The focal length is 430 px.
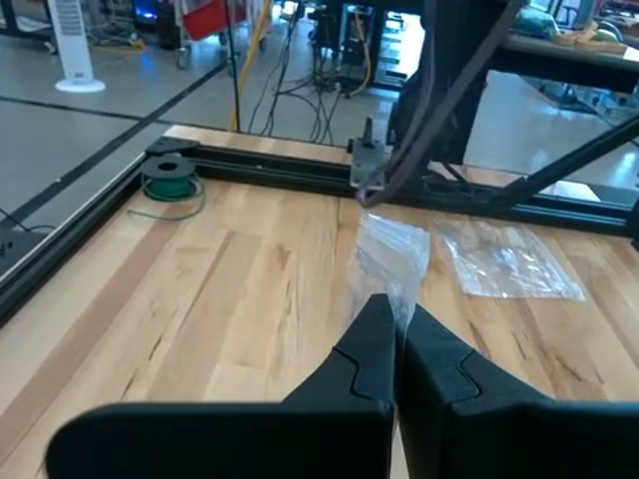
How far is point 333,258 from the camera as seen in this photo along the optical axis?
1.661 feet

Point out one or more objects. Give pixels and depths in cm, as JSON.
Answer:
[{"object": "green roll", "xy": [171, 185], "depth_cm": 57.0}]

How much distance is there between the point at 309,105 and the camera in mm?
3405

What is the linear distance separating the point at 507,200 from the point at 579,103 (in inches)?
163.64

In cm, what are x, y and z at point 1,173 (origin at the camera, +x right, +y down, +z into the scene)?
(-149.9, -31.2, 214.1)

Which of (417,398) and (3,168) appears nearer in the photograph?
(417,398)

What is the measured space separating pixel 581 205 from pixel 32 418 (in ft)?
2.358

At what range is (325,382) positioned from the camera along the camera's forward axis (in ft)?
0.207

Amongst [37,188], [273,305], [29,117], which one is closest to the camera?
[273,305]

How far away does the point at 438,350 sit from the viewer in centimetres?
7.3

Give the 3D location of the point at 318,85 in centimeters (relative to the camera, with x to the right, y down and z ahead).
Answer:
(0.1, -126.6, 357.0)

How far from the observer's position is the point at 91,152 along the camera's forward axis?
2.430m

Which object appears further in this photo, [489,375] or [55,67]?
[55,67]

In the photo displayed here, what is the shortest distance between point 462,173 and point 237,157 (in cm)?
37.3

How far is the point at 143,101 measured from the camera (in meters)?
3.197

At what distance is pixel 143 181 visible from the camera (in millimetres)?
578

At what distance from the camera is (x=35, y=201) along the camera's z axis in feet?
6.443

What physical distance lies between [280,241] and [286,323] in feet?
0.452
